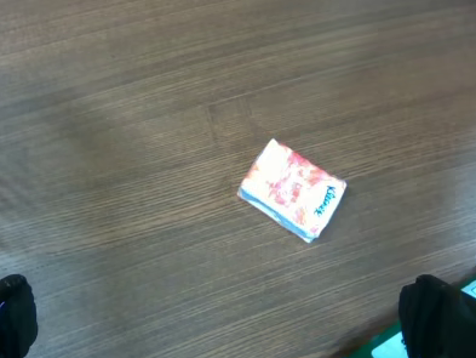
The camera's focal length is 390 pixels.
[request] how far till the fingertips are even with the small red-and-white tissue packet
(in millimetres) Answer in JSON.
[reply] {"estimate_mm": 203}
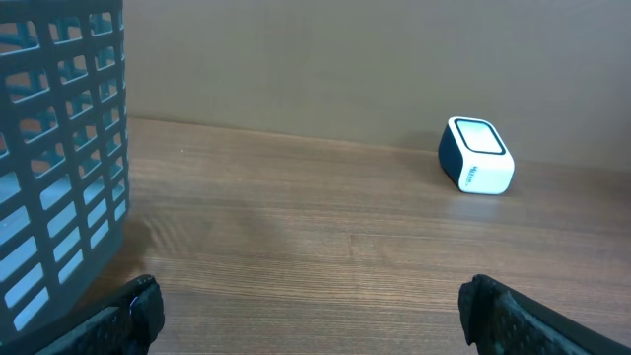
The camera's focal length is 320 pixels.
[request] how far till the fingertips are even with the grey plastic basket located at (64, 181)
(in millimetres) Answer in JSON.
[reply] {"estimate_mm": 124}
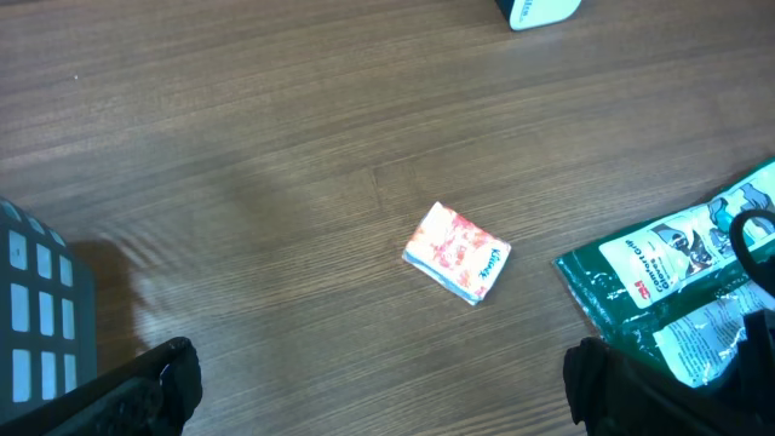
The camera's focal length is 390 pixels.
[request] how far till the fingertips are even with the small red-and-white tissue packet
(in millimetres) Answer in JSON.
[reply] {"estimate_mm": 202}
